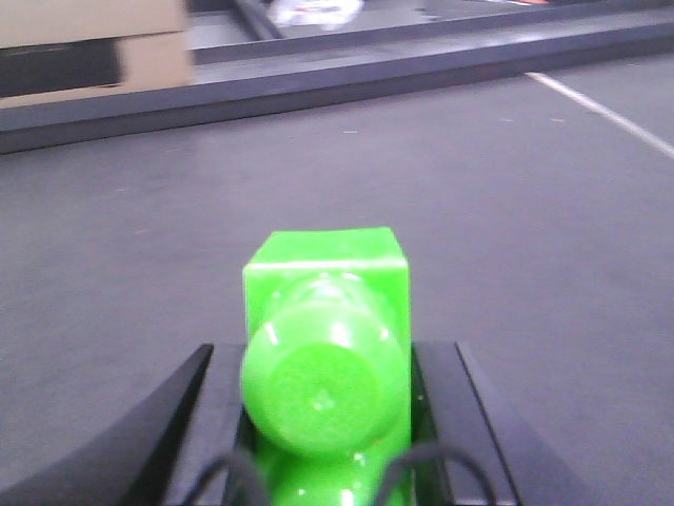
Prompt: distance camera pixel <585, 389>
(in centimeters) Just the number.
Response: 52.4

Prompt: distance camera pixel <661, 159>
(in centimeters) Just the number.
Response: 89.1

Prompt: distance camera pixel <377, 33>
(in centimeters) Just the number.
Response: 125.1

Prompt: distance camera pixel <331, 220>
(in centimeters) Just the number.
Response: 74.5

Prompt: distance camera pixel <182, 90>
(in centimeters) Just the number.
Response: 92.1

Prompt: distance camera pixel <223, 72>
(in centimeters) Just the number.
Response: 110.1

